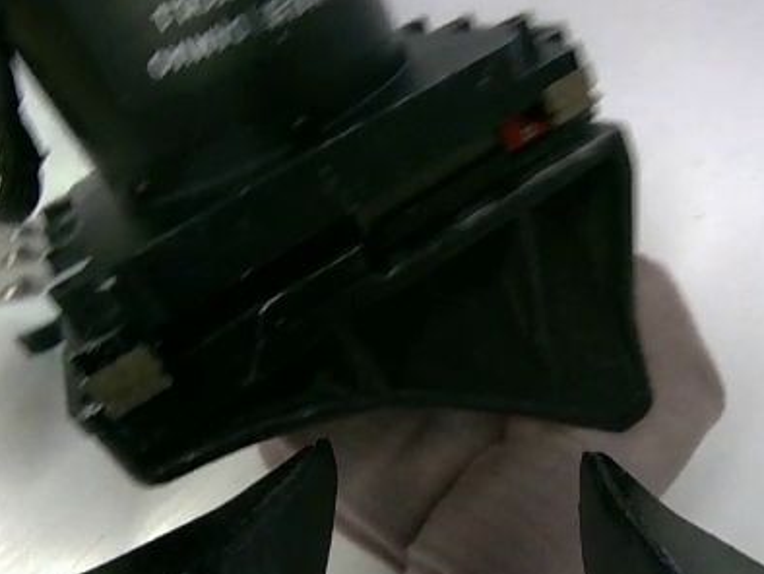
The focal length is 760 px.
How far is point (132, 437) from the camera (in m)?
0.11
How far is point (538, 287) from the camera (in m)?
0.15
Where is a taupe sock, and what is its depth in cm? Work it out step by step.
Location: (460, 497)
Edge pixels: (377, 554), (721, 383)
Apparent size = √((721 - 377)² + (554 - 383)²) = 384 px
Real size ≈ 9.8 cm
Distance = focal length · real size / apparent size = 760 · 9.8 / 384 = 19.4 cm
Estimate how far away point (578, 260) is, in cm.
15.0
